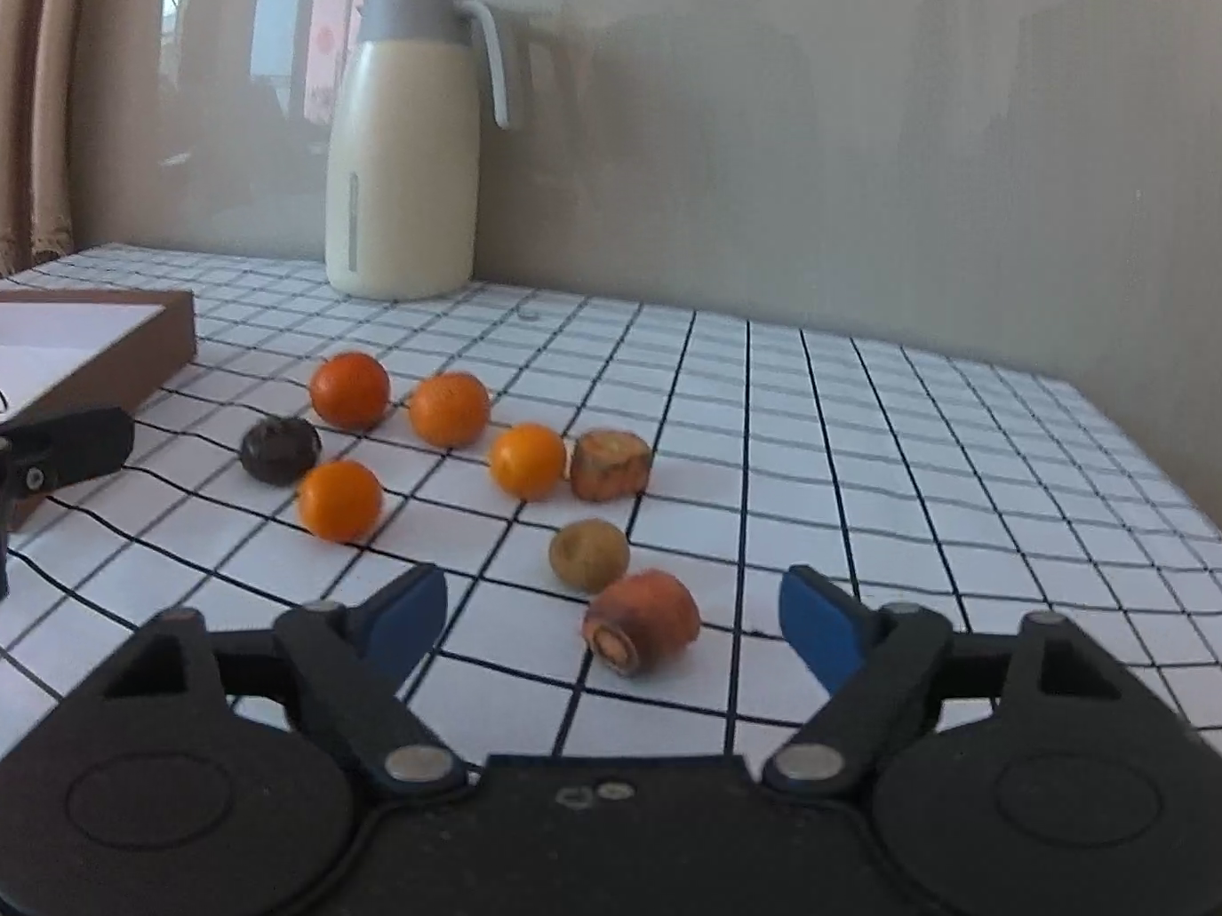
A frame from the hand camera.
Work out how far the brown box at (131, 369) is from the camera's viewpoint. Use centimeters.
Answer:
Its depth is about 30.3cm.
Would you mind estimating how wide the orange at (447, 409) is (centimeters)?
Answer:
About 4.0cm, judging by the image.
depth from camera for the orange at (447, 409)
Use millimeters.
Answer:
About 308mm from the camera.
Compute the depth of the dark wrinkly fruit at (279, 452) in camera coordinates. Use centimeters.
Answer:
About 26.6cm.
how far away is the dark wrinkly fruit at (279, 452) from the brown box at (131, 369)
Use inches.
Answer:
Somewhere around 5.5in.
